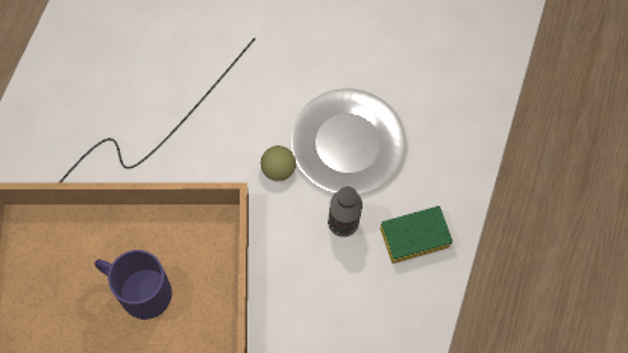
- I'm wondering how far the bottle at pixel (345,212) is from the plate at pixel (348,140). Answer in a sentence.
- As the crow flies, the plate at pixel (348,140) to the bottle at pixel (345,212) is 0.6 ft.
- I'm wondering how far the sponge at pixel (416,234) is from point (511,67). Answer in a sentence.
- As the crow flies, point (511,67) to the sponge at pixel (416,234) is 1.2 ft.
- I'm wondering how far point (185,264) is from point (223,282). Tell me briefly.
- As the crow flies, point (223,282) to point (185,264) is 0.2 ft.
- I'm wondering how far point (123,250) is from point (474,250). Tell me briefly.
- As the crow flies, point (474,250) to point (123,250) is 1.8 ft.
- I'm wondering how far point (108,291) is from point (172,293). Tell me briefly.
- As the crow flies, point (172,293) to point (108,291) is 0.3 ft.
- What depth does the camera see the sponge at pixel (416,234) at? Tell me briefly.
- The depth of the sponge at pixel (416,234) is 4.8 ft.
